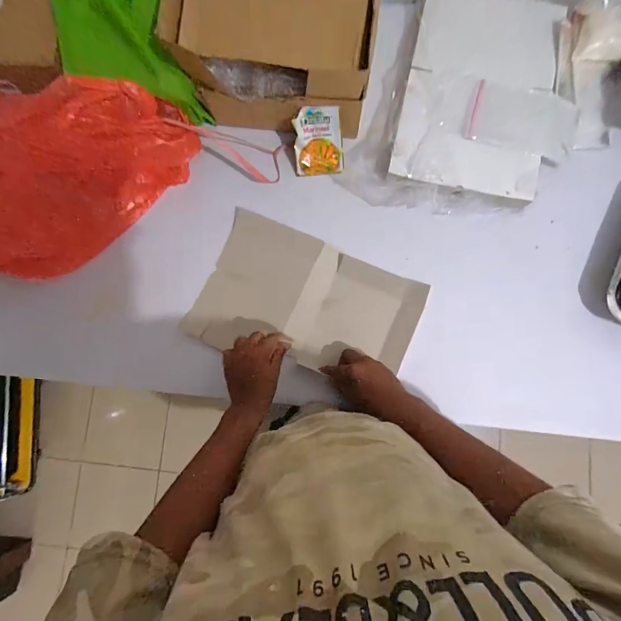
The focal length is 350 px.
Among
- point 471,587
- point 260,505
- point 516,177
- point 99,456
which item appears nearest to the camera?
point 471,587

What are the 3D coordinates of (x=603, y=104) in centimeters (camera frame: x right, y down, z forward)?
(49.3, -34.7, 58.8)

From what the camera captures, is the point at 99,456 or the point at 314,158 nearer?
the point at 314,158

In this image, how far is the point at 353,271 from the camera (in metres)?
0.592

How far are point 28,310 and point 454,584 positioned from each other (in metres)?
0.814

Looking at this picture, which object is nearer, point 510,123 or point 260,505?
point 260,505

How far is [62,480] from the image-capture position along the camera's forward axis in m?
1.254

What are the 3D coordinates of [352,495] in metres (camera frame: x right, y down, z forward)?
(0.029, 0.127, 0.240)

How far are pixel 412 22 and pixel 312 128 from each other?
0.880ft

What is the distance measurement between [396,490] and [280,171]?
557 millimetres

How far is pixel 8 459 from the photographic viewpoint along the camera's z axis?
113.1 centimetres

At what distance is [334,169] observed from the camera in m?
0.612

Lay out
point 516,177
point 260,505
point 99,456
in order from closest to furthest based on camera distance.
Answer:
point 260,505, point 516,177, point 99,456

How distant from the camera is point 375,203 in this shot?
0.619 m

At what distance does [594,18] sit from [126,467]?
174.0 cm

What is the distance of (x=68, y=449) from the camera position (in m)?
1.263

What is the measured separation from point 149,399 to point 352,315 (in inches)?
42.45

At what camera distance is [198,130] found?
0.562 meters

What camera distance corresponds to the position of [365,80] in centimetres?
49.8

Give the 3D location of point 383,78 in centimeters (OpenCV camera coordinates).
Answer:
(13.0, -41.6, 62.8)

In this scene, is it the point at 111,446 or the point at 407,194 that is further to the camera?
the point at 111,446

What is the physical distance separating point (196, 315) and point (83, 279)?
12.84 inches

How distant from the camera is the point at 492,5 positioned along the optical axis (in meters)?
0.595
